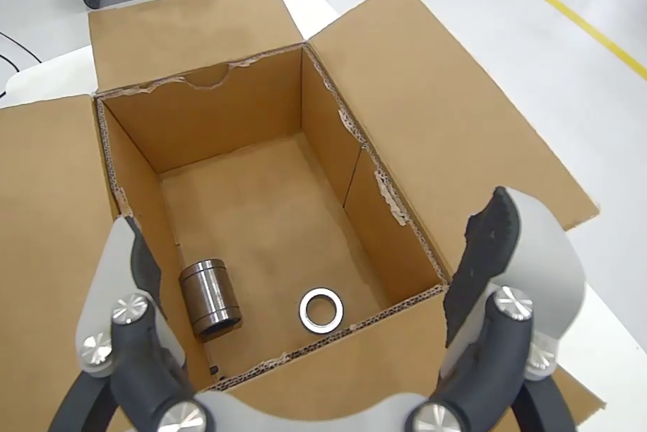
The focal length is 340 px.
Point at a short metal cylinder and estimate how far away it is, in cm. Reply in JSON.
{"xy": [208, 292], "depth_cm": 35.9}
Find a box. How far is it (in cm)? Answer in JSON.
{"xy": [340, 160], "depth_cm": 40.3}
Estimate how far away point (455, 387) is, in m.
0.064
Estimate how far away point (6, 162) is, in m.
0.277
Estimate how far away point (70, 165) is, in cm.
28.9
